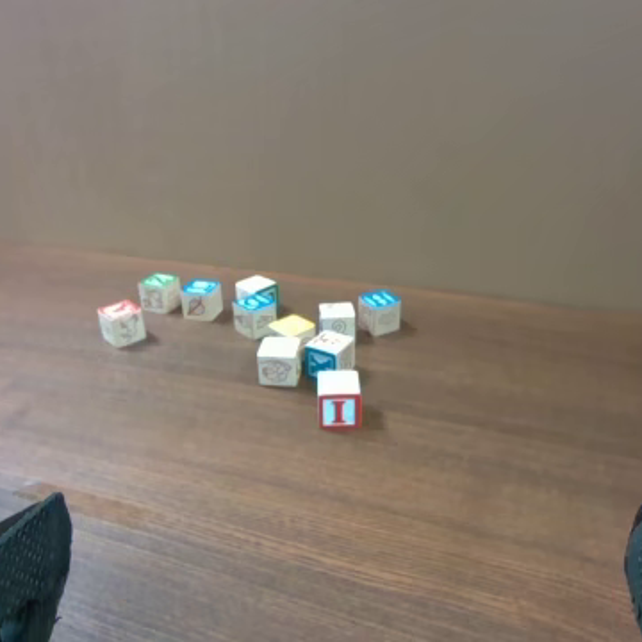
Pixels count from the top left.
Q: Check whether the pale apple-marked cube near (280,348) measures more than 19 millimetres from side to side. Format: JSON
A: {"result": true}
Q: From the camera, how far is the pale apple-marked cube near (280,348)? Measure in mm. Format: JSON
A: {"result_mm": 458}
